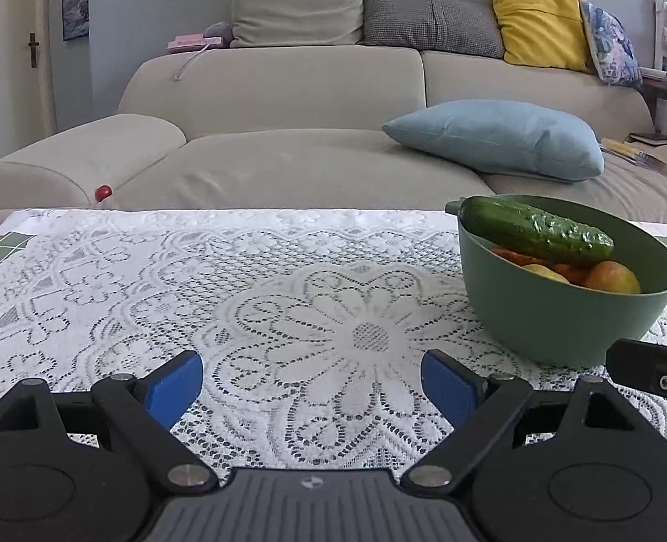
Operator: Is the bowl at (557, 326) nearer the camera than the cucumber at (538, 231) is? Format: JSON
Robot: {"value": true}
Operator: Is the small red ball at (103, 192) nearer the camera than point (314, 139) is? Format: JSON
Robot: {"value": true}
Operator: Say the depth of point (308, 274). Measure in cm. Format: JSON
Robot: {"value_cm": 39.2}
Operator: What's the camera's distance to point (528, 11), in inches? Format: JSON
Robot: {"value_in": 43.0}
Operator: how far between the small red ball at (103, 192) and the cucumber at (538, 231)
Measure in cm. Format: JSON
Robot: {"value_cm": 71.5}
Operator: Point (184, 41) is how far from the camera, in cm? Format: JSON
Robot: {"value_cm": 117.2}
